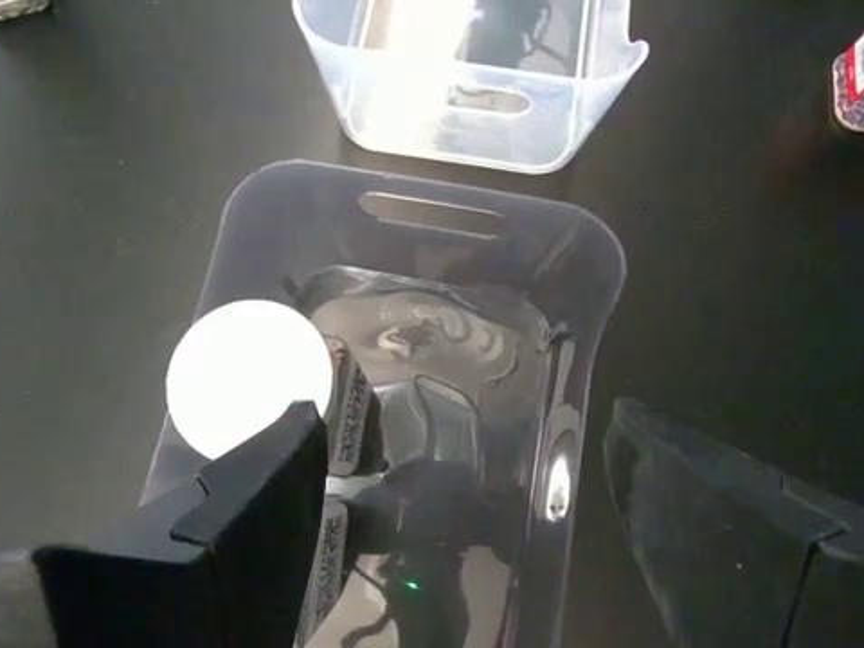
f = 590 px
To reach the white-capped jar at (x=249, y=375), the hand has to go left.
To be level with the white-capped jar at (x=249, y=375), the gripper must still advance 5 centimeters.
